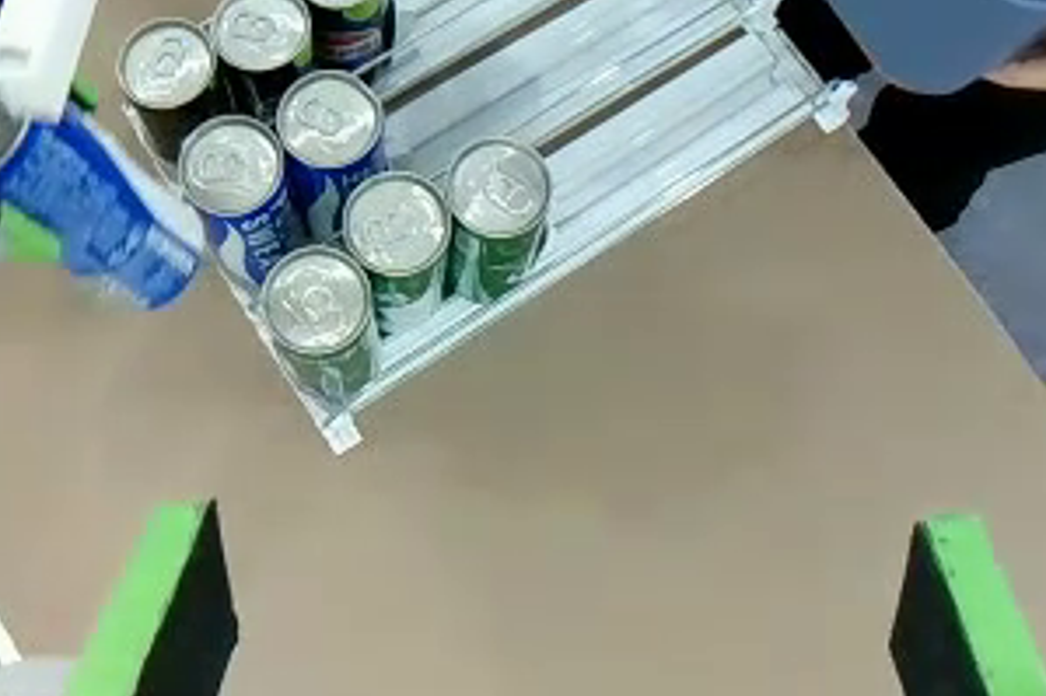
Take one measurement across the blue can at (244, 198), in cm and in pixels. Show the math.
Actual size ≈ 4.4 cm
Edges: (205, 218), (286, 177)
Size in pixels = √((286 − 205)² + (218 − 177)²) = 91 px
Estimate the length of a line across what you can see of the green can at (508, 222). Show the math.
Actual size ≈ 4.5 cm
Edges: (453, 222), (547, 222)
Size in pixels = 547 − 453 = 94 px
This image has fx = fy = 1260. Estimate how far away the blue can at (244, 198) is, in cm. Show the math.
Depth = focal length × actual size / size in pixels = 1260 × 4.4 / 91 = 60.9 cm
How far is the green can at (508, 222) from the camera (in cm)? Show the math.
Depth = focal length × actual size / size in pixels = 1260 × 4.5 / 94 = 60.3 cm
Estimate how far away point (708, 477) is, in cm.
70.5
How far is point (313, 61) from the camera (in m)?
0.699
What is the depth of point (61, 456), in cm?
67.6
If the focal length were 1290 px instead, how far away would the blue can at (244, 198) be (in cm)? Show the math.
Depth = focal length × actual size / size in pixels = 1290 × 4.4 / 91 = 62.4 cm
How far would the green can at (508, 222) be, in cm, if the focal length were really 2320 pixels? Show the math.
Depth = focal length × actual size / size in pixels = 2320 × 4.5 / 94 = 111.1 cm
